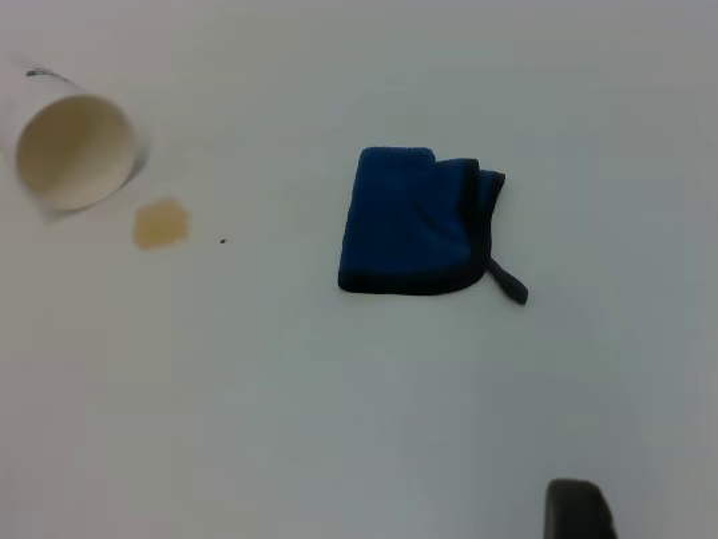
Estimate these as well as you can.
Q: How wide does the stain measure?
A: around 0.041 meters
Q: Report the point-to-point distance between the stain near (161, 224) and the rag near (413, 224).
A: around 0.187 meters
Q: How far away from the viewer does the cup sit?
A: around 0.607 meters
